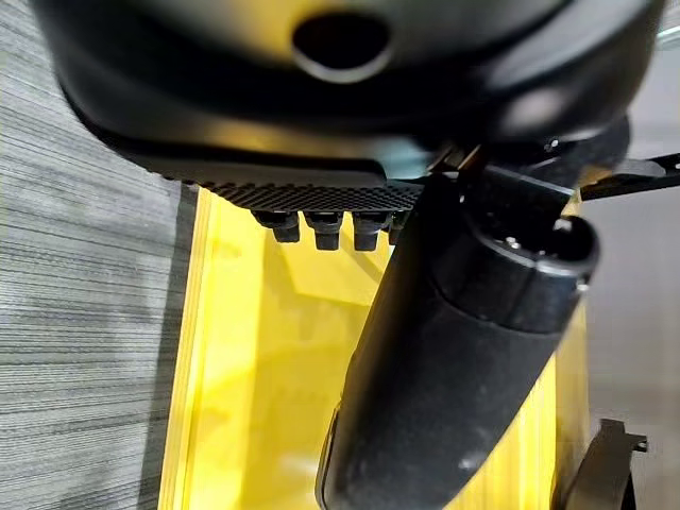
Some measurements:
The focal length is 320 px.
From the camera, how far is the spot at (289, 185)? Reply in plain English.
Seen from the camera, the spot at (289, 185) lies at a depth of 8 cm.
From the camera, how far is the spot at (408, 232)? Reply in plain English.
Seen from the camera, the spot at (408, 232) lies at a depth of 8 cm.
From the camera, how far is the spot at (96, 328)? Reply in plain English.
Seen from the camera, the spot at (96, 328) lies at a depth of 56 cm.
From the camera, how far is the spot at (493, 219)? Reply in plain English.
Seen from the camera, the spot at (493, 219) lies at a depth of 7 cm.
From the camera, how far is the spot at (108, 412)? Reply in plain English.
Seen from the camera, the spot at (108, 412) lies at a depth of 56 cm.
From the camera, how far is the spot at (321, 483)? Reply in plain English.
Seen from the camera, the spot at (321, 483) lies at a depth of 10 cm.
How far away from the viewer does the spot at (108, 482) sit? Reply in plain English.
The depth of the spot at (108, 482) is 56 cm.
